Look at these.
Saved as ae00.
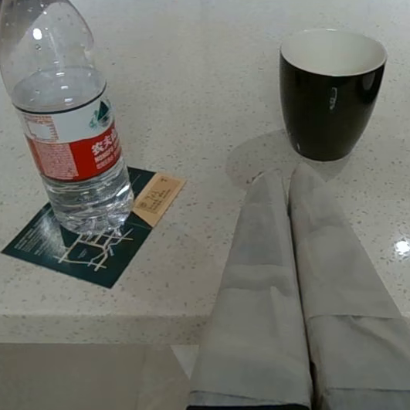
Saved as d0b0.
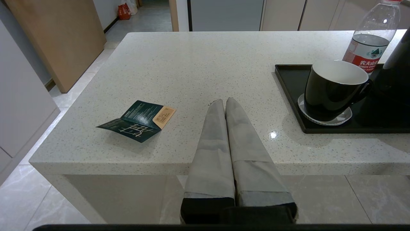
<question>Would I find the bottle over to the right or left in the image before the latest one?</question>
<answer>Left</answer>
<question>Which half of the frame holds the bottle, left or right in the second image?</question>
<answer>Right</answer>
